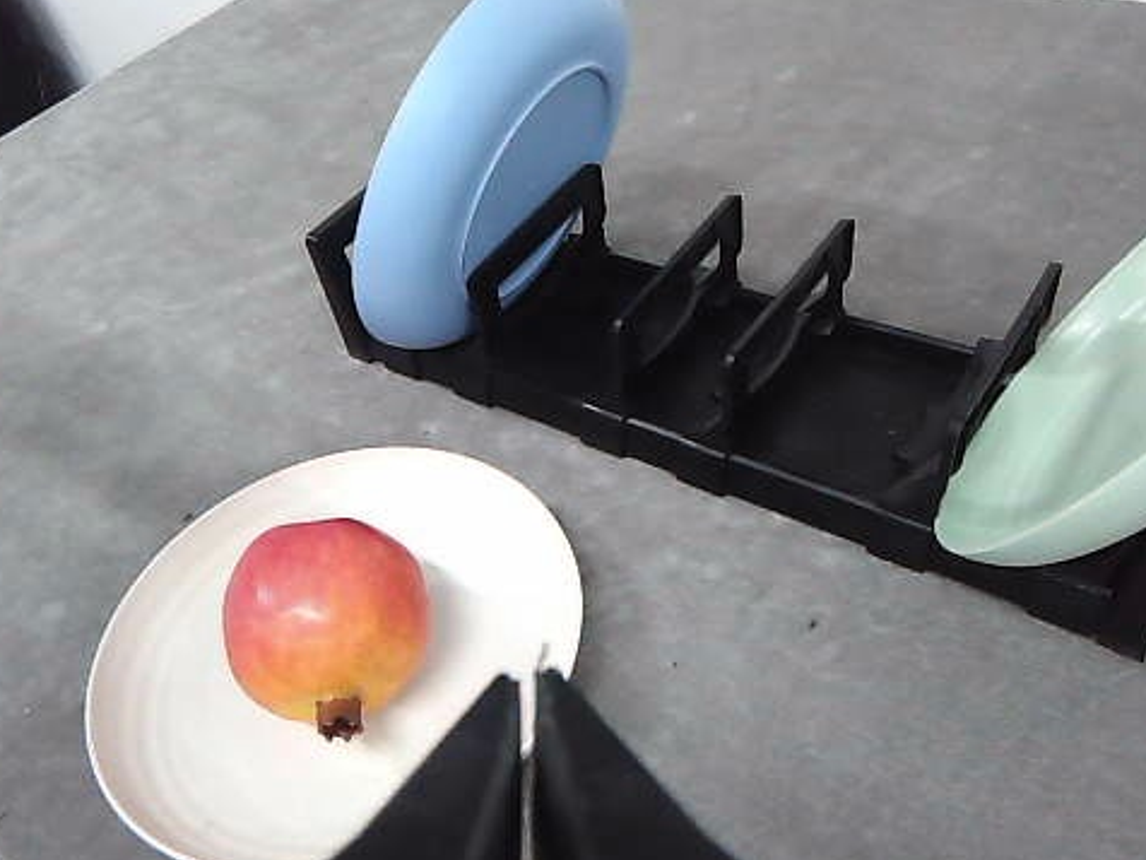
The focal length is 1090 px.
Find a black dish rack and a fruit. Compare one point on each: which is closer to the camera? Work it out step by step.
Black dish rack: pixel (788, 403), depth ≈ 49.9 cm
Fruit: pixel (323, 596), depth ≈ 39.0 cm
Comparison: 39.0 < 49.9
Closer to the camera: fruit
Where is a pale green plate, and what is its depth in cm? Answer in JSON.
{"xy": [1142, 401], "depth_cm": 41.6}
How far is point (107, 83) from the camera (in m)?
0.91
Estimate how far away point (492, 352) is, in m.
0.53
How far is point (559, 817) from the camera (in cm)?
9.1
